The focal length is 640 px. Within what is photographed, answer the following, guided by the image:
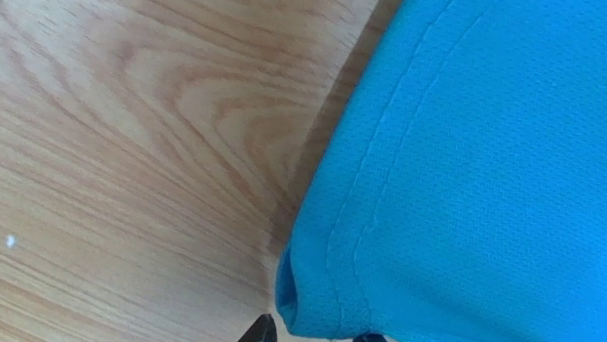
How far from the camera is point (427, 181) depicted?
13.9 cm

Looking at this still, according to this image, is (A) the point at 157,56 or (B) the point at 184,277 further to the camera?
(B) the point at 184,277

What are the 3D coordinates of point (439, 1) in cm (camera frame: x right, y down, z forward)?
(2.6, -3.1, 12.3)

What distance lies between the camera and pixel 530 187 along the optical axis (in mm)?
143

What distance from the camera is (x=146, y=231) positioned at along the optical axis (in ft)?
0.457

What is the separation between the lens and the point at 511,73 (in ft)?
0.429

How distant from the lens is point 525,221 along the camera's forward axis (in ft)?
0.481

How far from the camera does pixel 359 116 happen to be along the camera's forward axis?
0.131 metres

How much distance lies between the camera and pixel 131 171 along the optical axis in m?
0.132

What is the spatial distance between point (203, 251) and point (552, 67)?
84 mm

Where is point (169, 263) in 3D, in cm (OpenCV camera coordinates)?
(-3.1, 2.1, 14.4)

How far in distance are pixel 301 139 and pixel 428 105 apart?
0.027 m

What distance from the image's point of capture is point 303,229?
14.1 centimetres

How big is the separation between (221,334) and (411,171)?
0.063 meters

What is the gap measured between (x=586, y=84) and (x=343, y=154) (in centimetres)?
5.3

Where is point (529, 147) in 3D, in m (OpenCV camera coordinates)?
(0.049, -0.005, 0.139)

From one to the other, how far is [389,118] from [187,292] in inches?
2.45

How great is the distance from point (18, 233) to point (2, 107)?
2.9 cm

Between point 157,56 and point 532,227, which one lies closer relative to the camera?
point 157,56

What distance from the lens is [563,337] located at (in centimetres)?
16.7

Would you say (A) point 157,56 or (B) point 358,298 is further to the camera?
(B) point 358,298
